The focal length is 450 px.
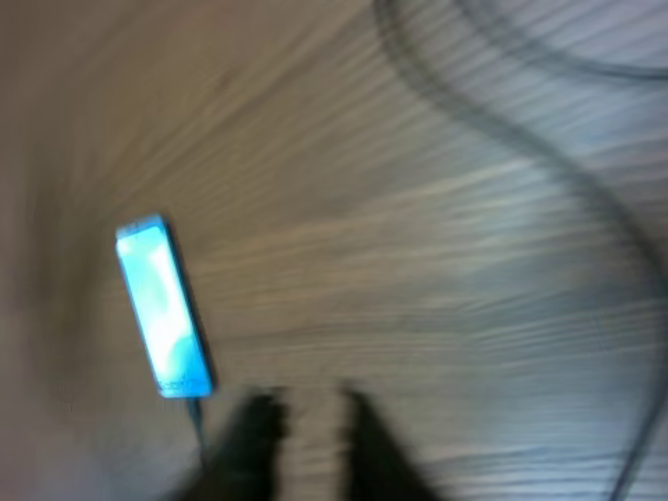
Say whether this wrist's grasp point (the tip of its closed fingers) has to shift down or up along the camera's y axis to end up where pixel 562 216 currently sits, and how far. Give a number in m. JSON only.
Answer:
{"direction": "up", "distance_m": 0.052}

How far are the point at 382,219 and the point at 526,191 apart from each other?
0.281 ft

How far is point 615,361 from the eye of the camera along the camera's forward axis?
23.8cm

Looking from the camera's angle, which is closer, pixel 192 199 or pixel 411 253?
pixel 411 253

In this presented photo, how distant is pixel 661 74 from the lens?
20.7cm

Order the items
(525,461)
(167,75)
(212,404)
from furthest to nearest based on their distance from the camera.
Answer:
(212,404), (167,75), (525,461)

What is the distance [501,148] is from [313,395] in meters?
0.218

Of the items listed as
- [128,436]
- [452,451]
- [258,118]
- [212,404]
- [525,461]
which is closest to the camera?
[525,461]

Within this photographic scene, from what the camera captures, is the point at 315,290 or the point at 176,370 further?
the point at 176,370

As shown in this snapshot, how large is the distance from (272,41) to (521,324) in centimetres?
24.0

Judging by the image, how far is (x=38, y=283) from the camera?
518 millimetres

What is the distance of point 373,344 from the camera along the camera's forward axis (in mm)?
307

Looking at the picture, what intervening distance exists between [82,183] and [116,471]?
1.074ft

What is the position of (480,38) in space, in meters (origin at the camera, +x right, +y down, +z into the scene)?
(0.078, -0.113, 0.241)

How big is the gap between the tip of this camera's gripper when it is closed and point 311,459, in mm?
291

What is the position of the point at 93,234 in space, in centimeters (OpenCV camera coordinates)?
(-24.1, -1.6, 44.4)

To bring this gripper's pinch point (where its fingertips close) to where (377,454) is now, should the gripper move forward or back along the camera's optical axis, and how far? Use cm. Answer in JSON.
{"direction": "back", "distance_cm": 2.9}

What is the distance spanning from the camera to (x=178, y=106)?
1.168ft

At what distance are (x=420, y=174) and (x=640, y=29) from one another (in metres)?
0.121

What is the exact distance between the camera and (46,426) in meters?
0.577

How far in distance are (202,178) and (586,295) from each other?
27.7cm

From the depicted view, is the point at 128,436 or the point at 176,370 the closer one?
the point at 176,370

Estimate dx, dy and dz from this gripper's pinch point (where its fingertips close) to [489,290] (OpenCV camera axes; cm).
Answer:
(9.2, -1.2, 16.8)

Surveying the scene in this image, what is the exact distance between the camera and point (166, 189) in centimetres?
38.0

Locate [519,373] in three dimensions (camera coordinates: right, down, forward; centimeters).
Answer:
(10.7, 7.1, 26.3)

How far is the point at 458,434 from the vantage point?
289 millimetres

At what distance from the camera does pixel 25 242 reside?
516mm
